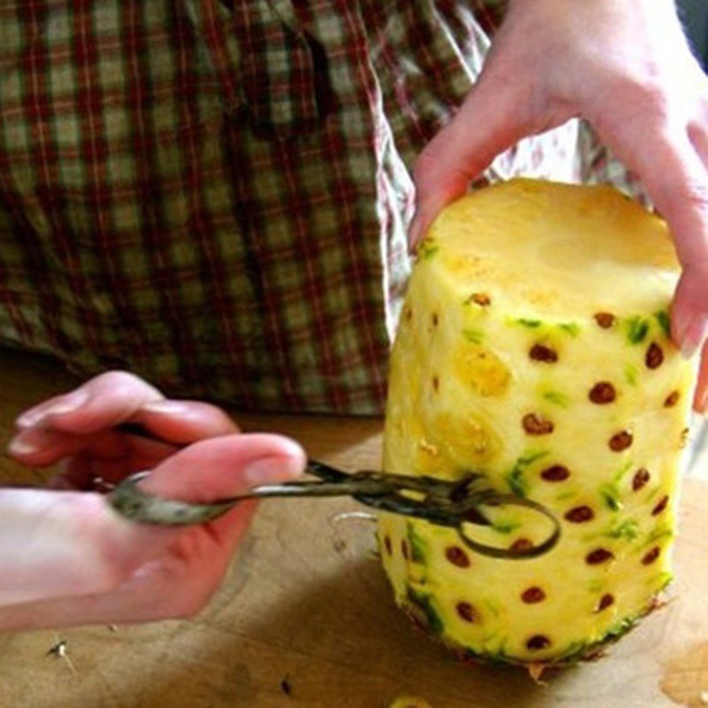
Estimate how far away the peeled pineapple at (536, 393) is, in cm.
64.2
